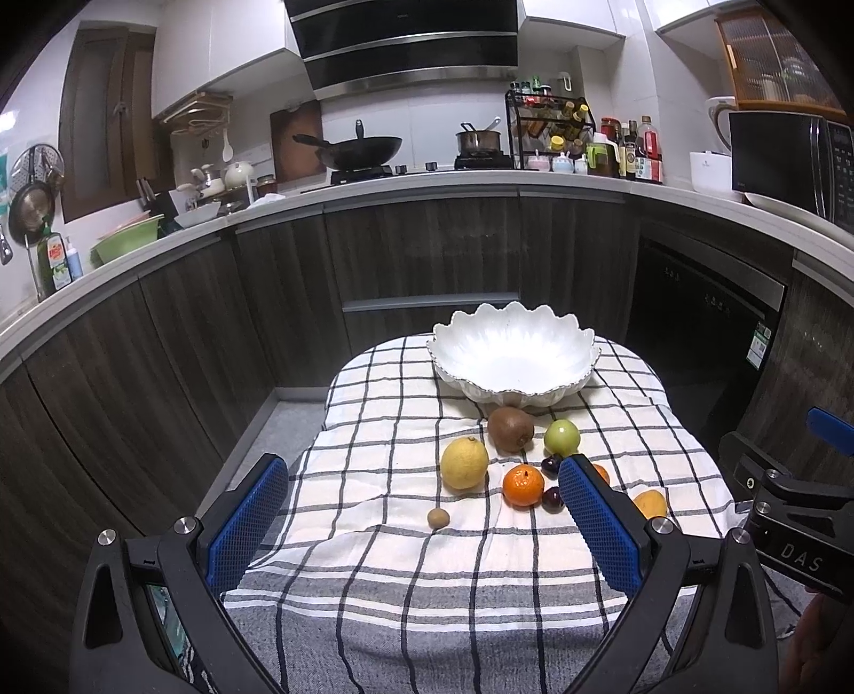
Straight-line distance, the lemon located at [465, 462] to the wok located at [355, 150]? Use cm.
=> Around 107.2 cm.
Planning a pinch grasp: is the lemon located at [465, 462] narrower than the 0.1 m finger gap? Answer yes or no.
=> Yes.
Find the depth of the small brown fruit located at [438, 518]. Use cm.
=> Around 31.5 cm.
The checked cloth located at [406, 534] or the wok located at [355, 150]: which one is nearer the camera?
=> The checked cloth.
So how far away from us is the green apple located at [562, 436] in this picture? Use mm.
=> Around 369 mm.
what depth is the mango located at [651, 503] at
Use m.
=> Around 0.262 m.
